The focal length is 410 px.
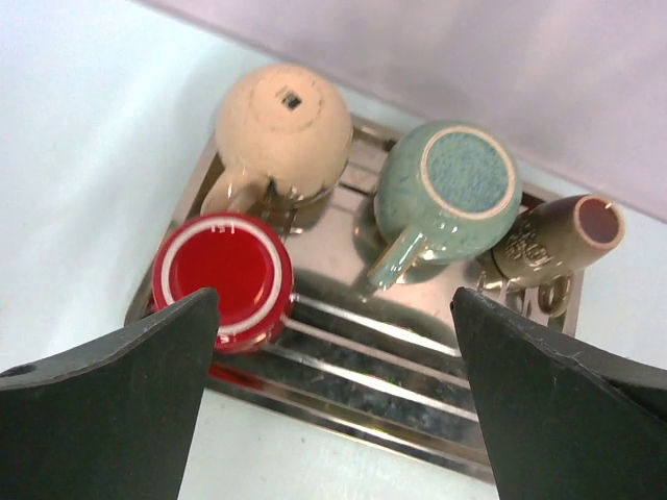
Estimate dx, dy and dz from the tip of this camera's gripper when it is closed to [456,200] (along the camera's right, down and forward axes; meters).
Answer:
(0.082, -0.053, 0.129)

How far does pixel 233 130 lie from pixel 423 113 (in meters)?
0.20

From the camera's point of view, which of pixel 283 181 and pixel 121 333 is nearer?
pixel 121 333

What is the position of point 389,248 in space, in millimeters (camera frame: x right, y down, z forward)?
(37, -3, 294)

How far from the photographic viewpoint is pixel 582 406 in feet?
0.23

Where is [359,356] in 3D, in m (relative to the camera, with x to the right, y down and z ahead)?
(0.016, 0.083, 0.324)

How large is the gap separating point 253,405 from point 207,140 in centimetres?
22.3

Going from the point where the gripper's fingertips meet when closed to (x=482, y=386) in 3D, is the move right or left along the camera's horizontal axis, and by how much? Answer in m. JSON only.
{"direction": "right", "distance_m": 0.044}

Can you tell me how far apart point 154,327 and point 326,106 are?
212 millimetres

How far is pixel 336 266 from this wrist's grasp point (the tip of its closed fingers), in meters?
0.19

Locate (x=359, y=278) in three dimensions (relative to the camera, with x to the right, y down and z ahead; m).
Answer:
(0.017, 0.021, 0.341)

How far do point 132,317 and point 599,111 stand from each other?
0.39 m

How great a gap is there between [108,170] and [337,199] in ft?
0.62

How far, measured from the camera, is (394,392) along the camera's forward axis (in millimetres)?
321

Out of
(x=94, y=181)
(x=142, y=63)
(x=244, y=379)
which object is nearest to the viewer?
(x=244, y=379)

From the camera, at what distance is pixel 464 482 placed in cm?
31.3

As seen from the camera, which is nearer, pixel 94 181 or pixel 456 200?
pixel 456 200

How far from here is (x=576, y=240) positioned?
0.29 m

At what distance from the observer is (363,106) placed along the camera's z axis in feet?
1.27

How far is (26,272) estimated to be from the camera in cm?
30.2

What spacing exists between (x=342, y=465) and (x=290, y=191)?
8.12 inches

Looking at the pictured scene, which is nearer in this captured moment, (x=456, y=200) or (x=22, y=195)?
(x=456, y=200)

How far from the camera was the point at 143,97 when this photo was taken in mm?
352

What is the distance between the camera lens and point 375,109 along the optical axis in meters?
0.39

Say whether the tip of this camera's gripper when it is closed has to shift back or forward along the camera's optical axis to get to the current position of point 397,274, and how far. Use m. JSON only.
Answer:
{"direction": "forward", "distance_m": 0.140}

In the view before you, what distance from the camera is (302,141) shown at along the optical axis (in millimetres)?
269

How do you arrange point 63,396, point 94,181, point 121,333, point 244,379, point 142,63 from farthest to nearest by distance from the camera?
point 142,63, point 94,181, point 244,379, point 121,333, point 63,396
